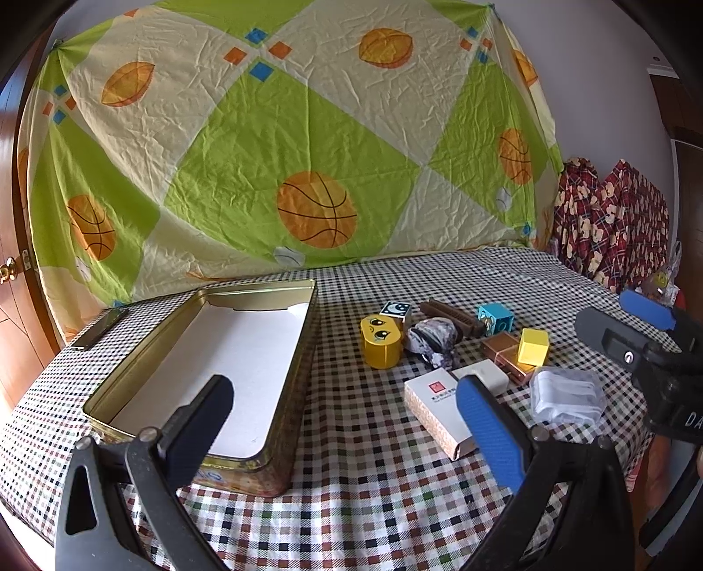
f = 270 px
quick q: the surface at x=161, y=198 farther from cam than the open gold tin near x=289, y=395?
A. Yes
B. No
A. Yes
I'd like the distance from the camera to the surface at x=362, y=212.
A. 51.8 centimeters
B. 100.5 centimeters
A. 51.8 centimeters
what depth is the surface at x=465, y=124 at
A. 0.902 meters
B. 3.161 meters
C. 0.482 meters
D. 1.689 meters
C. 0.482 meters
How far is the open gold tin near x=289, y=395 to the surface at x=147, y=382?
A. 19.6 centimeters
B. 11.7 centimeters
A. 19.6 centimeters
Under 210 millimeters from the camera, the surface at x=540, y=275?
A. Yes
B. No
B. No
